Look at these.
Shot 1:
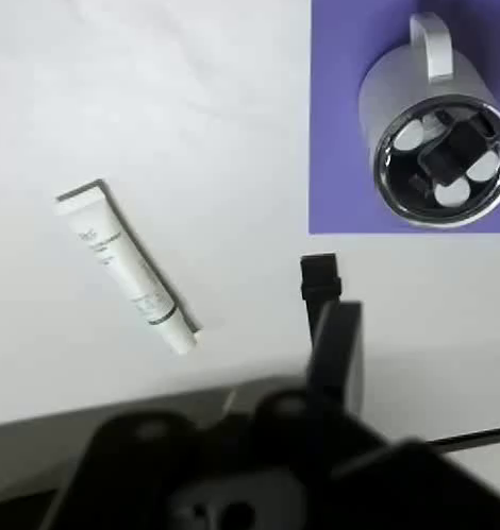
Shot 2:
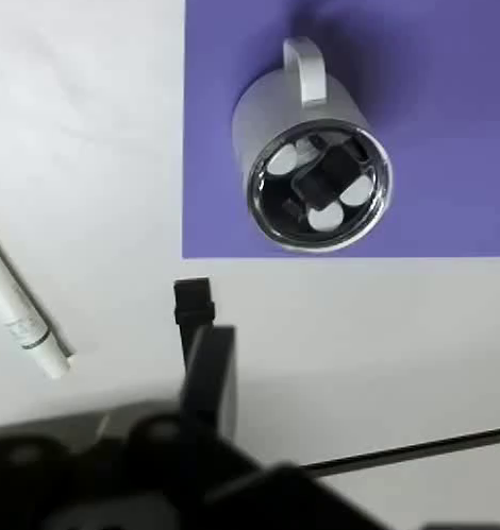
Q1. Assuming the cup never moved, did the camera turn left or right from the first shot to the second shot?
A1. Right.

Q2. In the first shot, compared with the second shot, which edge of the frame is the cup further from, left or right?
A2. Left.

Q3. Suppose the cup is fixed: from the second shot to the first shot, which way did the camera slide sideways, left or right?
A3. Left.

